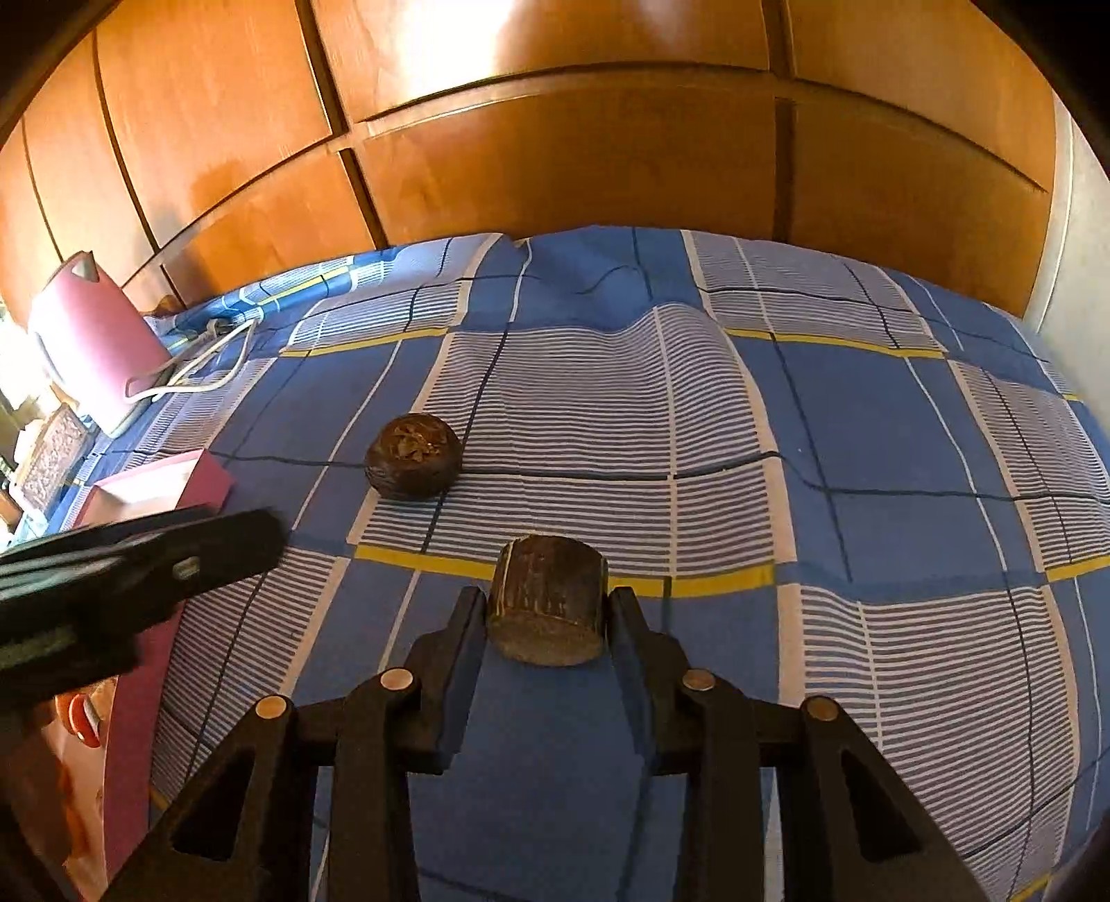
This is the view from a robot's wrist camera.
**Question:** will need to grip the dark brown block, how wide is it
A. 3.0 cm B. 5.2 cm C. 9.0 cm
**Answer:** A

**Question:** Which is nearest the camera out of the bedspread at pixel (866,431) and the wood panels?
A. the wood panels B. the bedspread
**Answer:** B

